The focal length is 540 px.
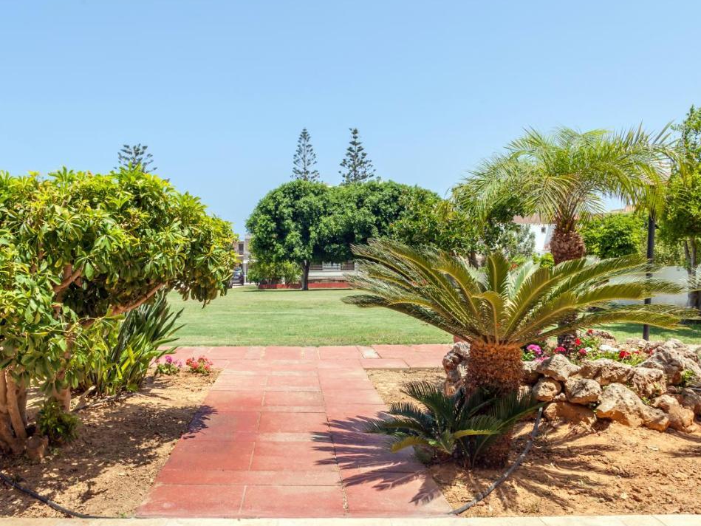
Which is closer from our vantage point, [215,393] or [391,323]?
[215,393]

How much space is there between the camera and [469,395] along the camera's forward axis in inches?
205

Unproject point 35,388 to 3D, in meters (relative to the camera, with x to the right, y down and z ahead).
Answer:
(-4.25, 1.69, 7.07)

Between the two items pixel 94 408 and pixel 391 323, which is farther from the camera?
pixel 391 323

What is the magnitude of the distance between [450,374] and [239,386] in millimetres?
2992

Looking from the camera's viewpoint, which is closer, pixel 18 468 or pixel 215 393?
pixel 18 468

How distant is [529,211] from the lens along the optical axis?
8493 millimetres

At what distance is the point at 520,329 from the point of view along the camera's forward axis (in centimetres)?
518

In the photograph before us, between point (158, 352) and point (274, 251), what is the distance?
93.6 ft

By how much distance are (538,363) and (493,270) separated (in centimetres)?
203

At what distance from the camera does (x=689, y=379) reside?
21.7ft

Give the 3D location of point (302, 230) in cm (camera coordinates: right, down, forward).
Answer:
(-324, -220, 3605)

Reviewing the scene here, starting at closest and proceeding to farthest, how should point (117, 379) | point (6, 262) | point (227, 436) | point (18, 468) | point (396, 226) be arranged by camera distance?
point (6, 262), point (18, 468), point (227, 436), point (117, 379), point (396, 226)

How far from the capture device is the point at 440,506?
421cm

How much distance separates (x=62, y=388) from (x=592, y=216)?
26.1 ft

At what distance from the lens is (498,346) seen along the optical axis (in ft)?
17.0

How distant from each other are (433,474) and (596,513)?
4.20ft

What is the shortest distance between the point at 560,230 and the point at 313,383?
4.42m

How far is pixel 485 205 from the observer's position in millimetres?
8635

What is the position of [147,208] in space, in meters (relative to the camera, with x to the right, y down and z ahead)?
(-1.87, -0.50, 4.86)

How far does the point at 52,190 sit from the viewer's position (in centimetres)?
416

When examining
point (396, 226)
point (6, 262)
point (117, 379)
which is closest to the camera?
point (6, 262)

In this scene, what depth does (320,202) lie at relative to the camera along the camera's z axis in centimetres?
3627
